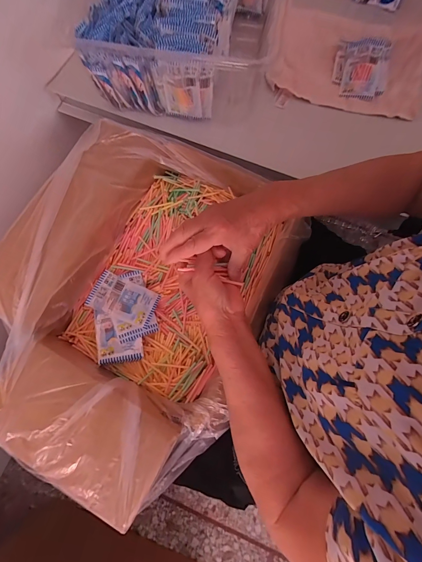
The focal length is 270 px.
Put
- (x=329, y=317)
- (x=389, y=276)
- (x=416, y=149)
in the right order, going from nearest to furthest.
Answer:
(x=389, y=276), (x=329, y=317), (x=416, y=149)

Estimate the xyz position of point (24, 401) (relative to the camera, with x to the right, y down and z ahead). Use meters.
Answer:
(-0.240, 0.154, 0.351)

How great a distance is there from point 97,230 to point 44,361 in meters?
0.20

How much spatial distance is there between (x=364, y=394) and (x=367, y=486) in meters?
0.06

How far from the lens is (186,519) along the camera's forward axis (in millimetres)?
859

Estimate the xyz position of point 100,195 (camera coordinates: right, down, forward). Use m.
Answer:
(-0.171, -0.132, 0.423)

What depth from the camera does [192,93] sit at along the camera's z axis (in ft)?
1.53

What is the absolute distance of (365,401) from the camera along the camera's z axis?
222mm

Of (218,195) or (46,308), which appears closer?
(46,308)

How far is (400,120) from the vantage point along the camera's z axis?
521 millimetres

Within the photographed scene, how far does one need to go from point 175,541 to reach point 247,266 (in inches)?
36.27

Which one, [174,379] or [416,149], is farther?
[416,149]

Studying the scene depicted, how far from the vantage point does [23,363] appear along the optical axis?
363 mm

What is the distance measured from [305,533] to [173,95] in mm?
611

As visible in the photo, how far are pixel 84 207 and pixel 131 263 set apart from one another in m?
0.12

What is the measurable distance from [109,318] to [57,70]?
1.476 ft

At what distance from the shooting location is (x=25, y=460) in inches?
13.06

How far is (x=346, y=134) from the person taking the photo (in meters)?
0.59

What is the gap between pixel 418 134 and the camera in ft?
1.77

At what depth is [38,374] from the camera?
362 millimetres

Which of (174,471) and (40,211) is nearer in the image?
(174,471)

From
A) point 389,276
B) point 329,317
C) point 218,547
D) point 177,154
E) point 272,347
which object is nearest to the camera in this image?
point 389,276

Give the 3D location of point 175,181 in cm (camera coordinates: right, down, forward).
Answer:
(-6.9, -19.4, 53.0)
